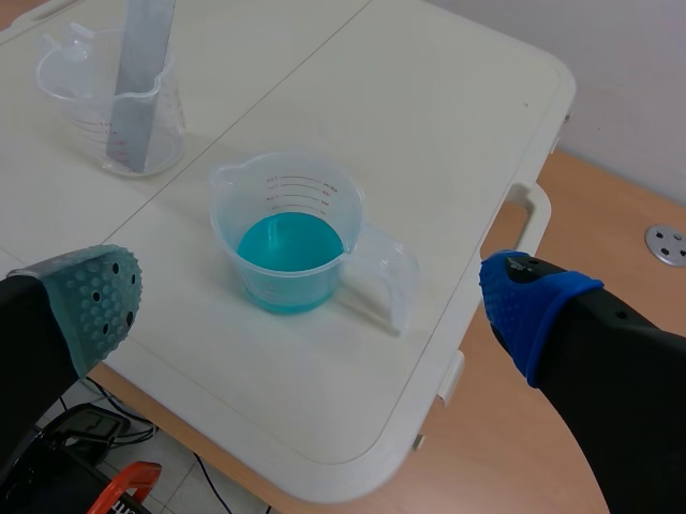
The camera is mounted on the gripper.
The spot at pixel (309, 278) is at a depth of 24.6 cm.
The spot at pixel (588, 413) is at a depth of 7.9 cm.
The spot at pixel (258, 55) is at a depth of 45.9 cm.
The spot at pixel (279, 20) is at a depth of 49.3 cm.
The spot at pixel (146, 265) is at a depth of 32.0 cm.
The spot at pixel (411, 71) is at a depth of 47.3 cm.
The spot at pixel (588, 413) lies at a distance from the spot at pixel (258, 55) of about 47.8 cm.
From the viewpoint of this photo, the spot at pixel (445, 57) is 49.3 cm away.
